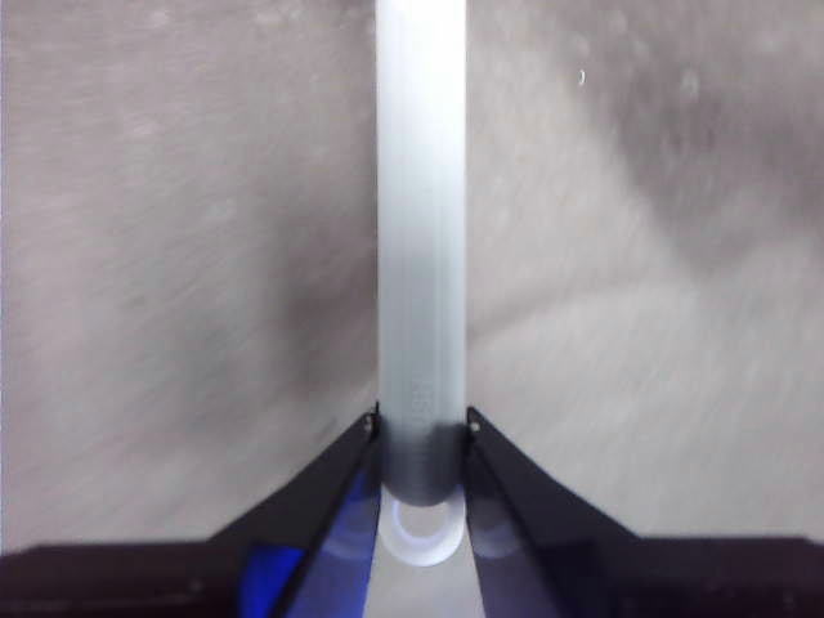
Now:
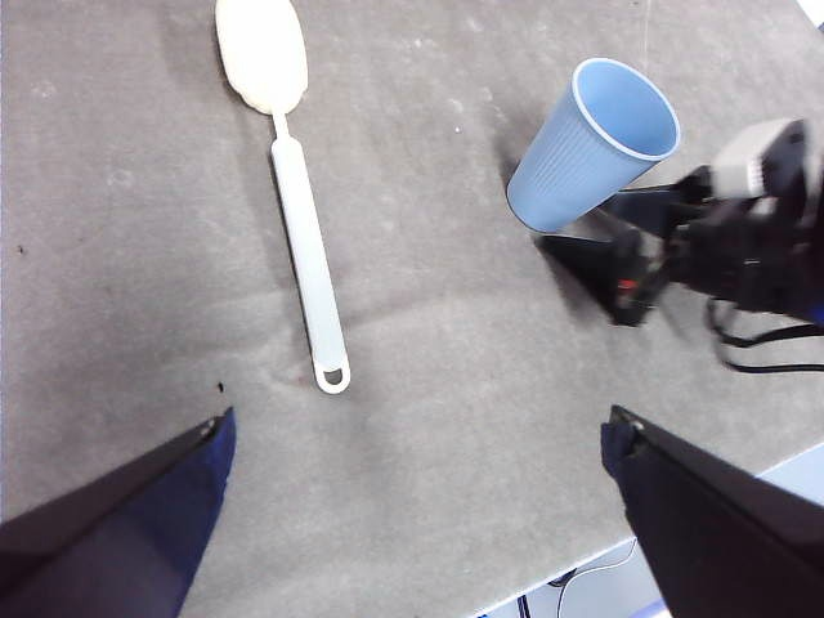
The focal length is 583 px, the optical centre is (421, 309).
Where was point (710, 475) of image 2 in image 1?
on the gripper
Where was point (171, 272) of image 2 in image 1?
[276, 311]
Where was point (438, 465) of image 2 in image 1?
hidden
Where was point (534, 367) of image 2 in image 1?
[689, 378]
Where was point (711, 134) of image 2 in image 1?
out of view
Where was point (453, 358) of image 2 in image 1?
[584, 376]
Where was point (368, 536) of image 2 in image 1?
hidden
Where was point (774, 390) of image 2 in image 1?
out of view
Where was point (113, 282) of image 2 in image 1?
[223, 329]
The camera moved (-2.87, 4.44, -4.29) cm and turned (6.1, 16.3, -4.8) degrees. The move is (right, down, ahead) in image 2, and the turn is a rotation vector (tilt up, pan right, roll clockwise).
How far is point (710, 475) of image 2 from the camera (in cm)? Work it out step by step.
In image 1: it moves with the camera, so can't triangulate
Estimated depth ≈ 9.7 cm
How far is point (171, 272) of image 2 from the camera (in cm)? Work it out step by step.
In image 1: (276, 311)
Lens distortion: small
Corrected for the turn = (276, 311) rotated by (-6.1, -16.3, 4.8) degrees = (77, 356)
Parallax in x = 77 − 171 = -94 px
Pixels from centre = 77 − 421 = -344 px
Depth = (focal length × move right − pixels from centre × move ahead) ÷ parallax = (583 × (-2.87) − (-344) × (-4.29)) ÷ (-94) = (-1673.21 − 1475.76) ÷ (-94) = -3148.97 ÷ (-94) = 33.5 cm
